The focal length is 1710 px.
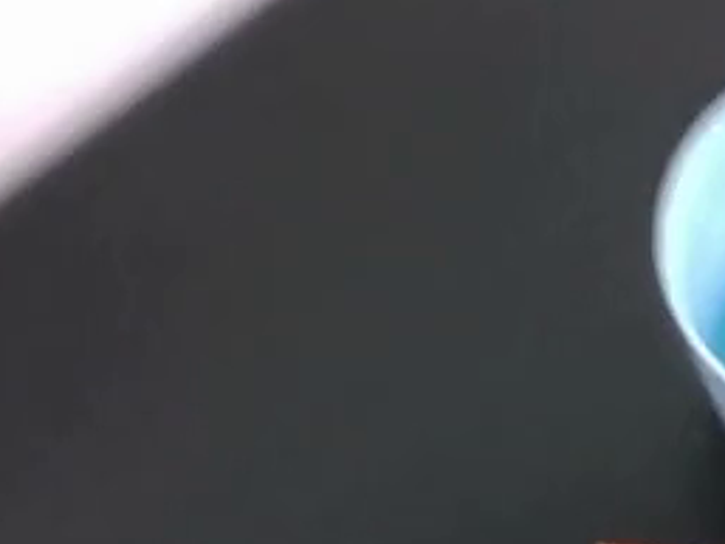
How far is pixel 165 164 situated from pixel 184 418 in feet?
0.23

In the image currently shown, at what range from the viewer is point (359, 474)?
0.40 m

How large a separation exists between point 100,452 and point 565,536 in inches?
4.49

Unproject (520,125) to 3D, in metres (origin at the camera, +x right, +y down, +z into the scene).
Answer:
(0.039, -0.037, 0.430)

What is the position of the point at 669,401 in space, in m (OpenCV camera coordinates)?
(0.070, 0.029, 0.386)

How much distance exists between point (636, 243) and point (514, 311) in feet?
0.11

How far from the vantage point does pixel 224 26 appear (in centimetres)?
46.1

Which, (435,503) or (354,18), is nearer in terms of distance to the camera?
(435,503)

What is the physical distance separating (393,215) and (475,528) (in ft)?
0.28

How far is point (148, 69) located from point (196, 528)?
12.8 centimetres

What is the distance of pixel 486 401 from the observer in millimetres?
397

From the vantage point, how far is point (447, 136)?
1.419 feet

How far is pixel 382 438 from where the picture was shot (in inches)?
15.73

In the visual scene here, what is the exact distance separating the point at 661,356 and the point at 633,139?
59mm

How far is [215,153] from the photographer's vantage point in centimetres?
44.5

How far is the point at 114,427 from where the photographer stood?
1.366 feet

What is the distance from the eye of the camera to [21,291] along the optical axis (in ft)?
1.44

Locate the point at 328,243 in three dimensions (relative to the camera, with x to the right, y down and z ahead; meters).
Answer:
(-0.008, -0.007, 0.426)

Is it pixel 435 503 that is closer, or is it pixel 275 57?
pixel 435 503

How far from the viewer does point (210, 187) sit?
0.44 m
